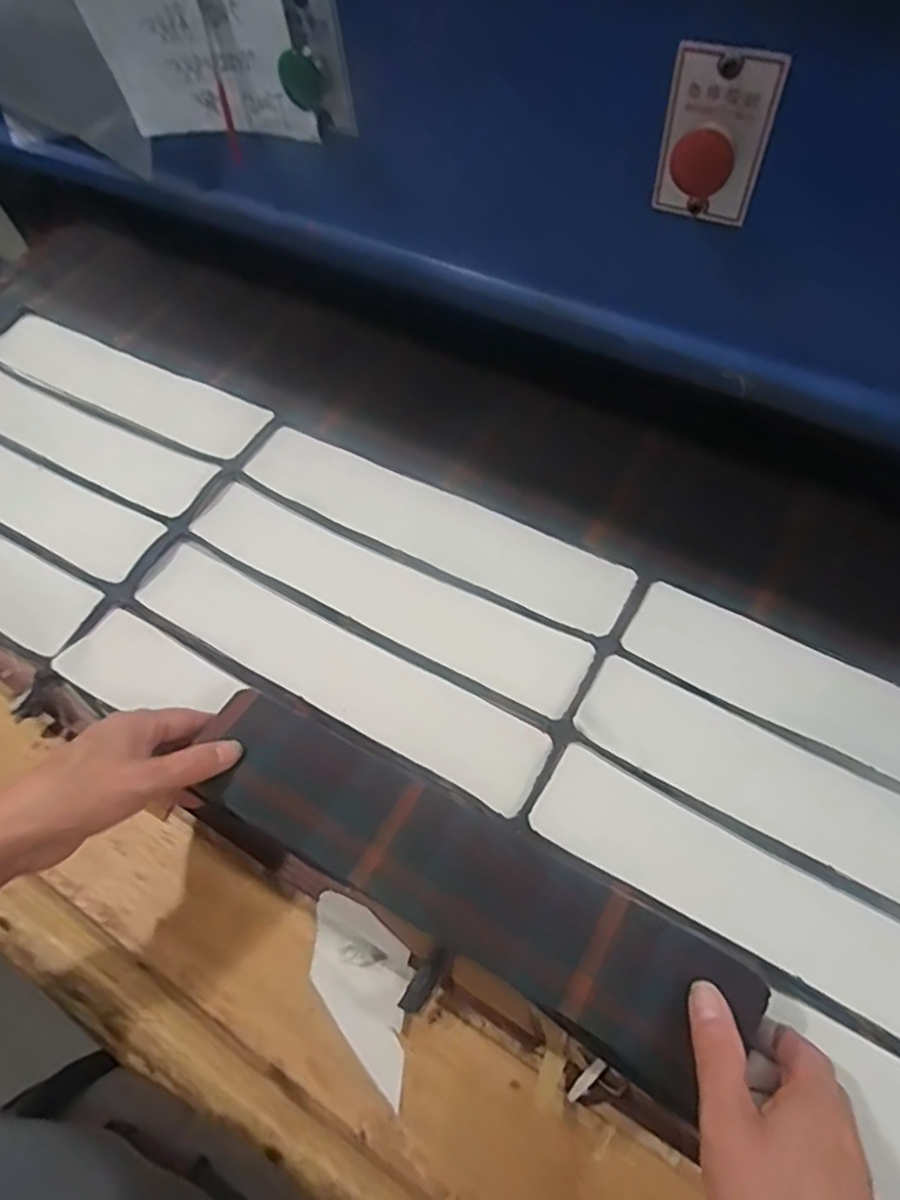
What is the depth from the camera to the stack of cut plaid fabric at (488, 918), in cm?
40.1
